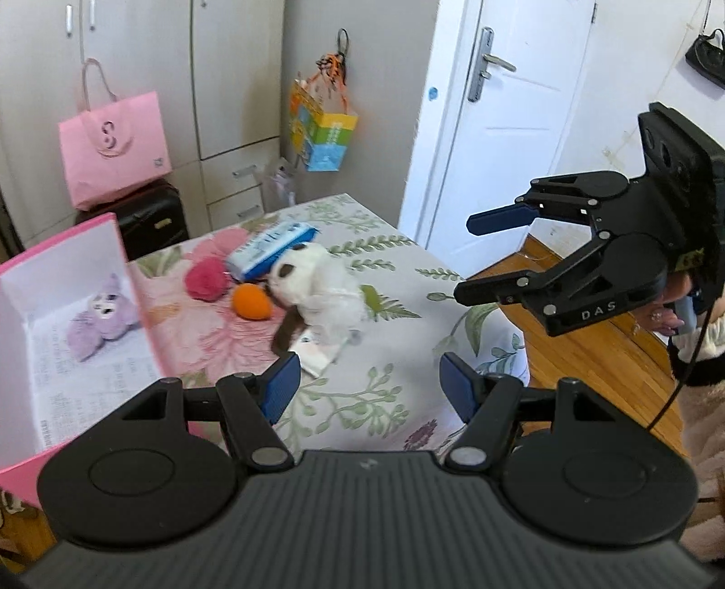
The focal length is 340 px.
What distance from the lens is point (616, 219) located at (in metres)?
0.165

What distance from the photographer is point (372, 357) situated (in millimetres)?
368

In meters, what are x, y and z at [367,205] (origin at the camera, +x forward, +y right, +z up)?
(1.016, 0.005, 0.227)

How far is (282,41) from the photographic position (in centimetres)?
97.8

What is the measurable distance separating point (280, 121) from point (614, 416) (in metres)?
1.360

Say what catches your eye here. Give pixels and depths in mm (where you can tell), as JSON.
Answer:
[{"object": "blue tissue pack", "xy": [271, 247], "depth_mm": 411}, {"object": "orange ball", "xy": [252, 301], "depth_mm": 371}, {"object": "floral table", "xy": [389, 354], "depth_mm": 375}, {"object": "white door", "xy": [498, 113], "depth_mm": 897}, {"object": "pink box", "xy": [73, 326]}, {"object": "pink pompom", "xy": [206, 281], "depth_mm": 379}]

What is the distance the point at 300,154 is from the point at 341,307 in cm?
78.0

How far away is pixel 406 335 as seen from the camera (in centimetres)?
39.7

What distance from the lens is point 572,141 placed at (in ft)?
4.115

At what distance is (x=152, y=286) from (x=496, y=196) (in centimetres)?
115.9

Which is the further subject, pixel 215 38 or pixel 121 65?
pixel 215 38

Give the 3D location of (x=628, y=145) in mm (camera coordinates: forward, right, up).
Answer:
(1049, 1138, 582)

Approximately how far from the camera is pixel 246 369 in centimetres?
33.5

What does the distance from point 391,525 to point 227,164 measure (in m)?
1.292

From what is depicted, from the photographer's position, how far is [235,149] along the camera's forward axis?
1117 millimetres

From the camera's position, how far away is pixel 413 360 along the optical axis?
370mm

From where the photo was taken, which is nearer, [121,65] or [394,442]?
[394,442]

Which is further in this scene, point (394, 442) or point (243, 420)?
point (394, 442)
